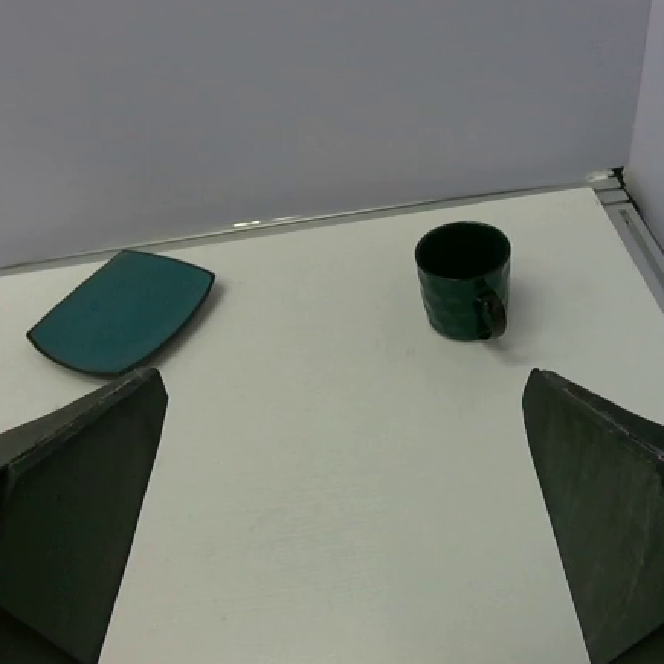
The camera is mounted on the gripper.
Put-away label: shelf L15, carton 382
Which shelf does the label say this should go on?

Shelf L15

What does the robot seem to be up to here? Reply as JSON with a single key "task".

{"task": "probably picking up the mug, perhaps to set it on the flat teal piece"}

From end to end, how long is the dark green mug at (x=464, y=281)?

11.7 centimeters

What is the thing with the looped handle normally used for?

Drinking hot beverages

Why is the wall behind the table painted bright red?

The wall isn't red; it's a pale greyish lavender.

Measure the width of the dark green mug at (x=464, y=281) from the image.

8.1 centimeters

